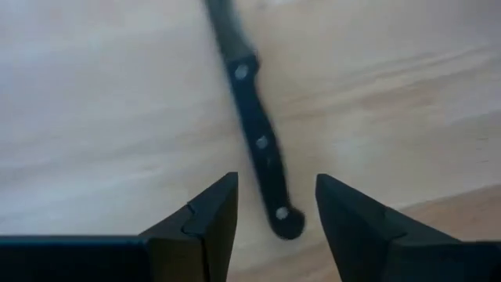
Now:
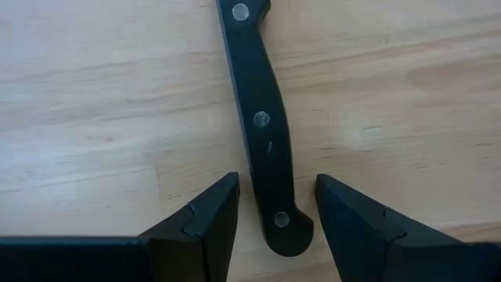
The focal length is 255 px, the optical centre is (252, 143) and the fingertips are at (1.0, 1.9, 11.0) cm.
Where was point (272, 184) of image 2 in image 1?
[272, 188]
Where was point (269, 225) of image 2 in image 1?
[273, 217]
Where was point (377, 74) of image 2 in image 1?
[338, 103]
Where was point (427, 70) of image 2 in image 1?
[371, 98]
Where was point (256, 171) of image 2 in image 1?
[261, 180]
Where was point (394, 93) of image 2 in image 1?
[351, 115]
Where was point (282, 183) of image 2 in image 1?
[279, 187]
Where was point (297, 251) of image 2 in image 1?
[293, 236]
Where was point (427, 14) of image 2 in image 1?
[365, 62]
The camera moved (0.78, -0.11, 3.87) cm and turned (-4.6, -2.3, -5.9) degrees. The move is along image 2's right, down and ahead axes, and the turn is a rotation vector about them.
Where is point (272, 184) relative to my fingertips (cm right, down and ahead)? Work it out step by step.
In image 1: (272, 188)
Lens distortion: small
Corrected for the turn = (272, 188) rotated by (4.6, 2.3, 5.9) degrees = (278, 170)
Shift in y = 170 - 184 = -14 px
Pixels from centre = 170 - 143 = 27 px
Depth = (focal length × move down - pixels from centre × move ahead) / shift = (255 × (-0.11) - 27 × 3.87) / (-14) = (-28.05 - 104.49) / (-14) = -132.54 / (-14) = 9.5 cm
Right of the camera = (x - centre x) × depth / focal length = (272 - 252) × 9.5 / 255 = 0.7 cm
Down from the camera = (y - centre y) × depth / focal length = (184 - 143) × 9.5 / 255 = 1.5 cm
From the fingertips = (right, down, depth) - fingertips = (0.7, 1.5, 9.5) - (1.0, 1.9, 11.0) = (-0.3, -0.4, -1.5) cm
Between the fingers? yes
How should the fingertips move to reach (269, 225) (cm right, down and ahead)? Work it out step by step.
In image 1: (273, 217)
Lens distortion: small
Corrected for the turn = (273, 217) rotated by (4.6, 2.3, 5.9) degrees = (276, 198)
Shift in y = 198 - 225 = -27 px
Pixels from centre = 198 - 143 = 55 px
Depth = (focal length × move down - pixels from centre × move ahead) / shift = (255 × (-0.11) - 55 × 3.87) / (-27) = (-28.05 - 212.85) / (-27) = -240.9 / (-27) = 8.9 cm
Right of the camera = (x - centre x) × depth / focal length = (269 - 252) × 8.9 / 255 = 0.6 cm
Down from the camera = (y - centre y) × depth / focal length = (225 - 143) × 8.9 / 255 = 2.9 cm
From the fingertips = (right, down, depth) - fingertips = (0.6, 2.9, 8.9) - (1.0, 1.9, 11.0) = (-0.4, 1.0, -2.1) cm
Between the fingers? yes
